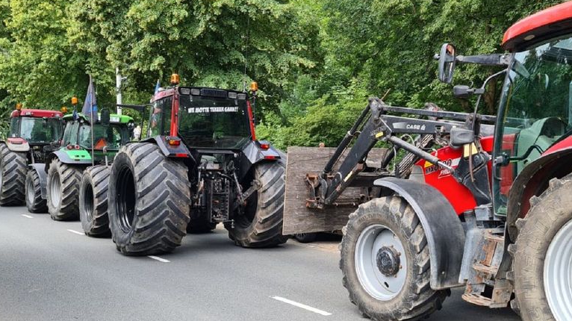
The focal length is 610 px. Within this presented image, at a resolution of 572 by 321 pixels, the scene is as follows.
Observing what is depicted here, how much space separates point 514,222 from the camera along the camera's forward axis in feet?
14.0

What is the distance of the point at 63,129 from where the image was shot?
17.2 meters

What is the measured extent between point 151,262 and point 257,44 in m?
8.45

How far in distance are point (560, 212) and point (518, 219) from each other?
371 millimetres

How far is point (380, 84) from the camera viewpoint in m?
18.3

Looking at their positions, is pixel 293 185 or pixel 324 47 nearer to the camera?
pixel 293 185

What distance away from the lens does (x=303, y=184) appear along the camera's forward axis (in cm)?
808

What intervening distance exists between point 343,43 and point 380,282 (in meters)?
14.5

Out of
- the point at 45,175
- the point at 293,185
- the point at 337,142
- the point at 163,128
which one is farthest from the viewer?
the point at 337,142

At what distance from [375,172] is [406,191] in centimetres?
277

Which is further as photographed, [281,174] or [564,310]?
[281,174]

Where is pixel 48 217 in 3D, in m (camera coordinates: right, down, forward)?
(-5.35, 1.29, 14.12)

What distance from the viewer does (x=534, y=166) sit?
3.99 meters

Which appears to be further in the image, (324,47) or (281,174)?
(324,47)

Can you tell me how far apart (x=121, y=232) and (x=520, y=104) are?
21.2 feet

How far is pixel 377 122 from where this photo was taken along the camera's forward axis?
6.52m

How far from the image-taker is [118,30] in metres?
15.6

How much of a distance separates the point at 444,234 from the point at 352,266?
1.08m

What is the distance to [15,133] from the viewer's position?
55.7 ft

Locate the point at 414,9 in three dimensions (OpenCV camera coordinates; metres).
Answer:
(3.27, -3.84, 15.23)

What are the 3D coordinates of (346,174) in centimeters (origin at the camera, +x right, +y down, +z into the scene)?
(73, 16, 723)

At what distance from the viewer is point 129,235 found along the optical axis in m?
8.75

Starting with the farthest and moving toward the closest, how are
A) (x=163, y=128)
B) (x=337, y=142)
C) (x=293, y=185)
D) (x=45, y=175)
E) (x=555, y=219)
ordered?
(x=337, y=142) > (x=45, y=175) > (x=163, y=128) > (x=293, y=185) > (x=555, y=219)
